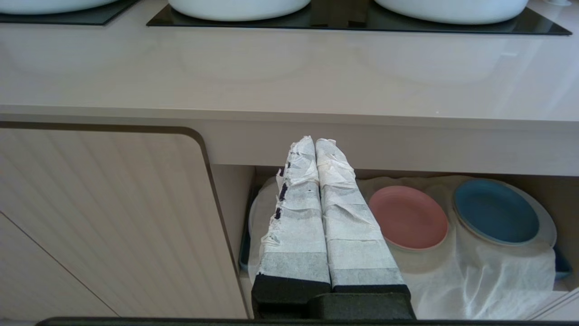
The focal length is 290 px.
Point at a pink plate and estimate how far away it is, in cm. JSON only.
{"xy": [409, 218], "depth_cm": 76.0}
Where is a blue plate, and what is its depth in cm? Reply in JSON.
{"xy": [495, 211], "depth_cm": 76.2}
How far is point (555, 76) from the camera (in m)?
0.43
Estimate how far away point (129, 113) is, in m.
0.37
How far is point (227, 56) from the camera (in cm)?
46.8
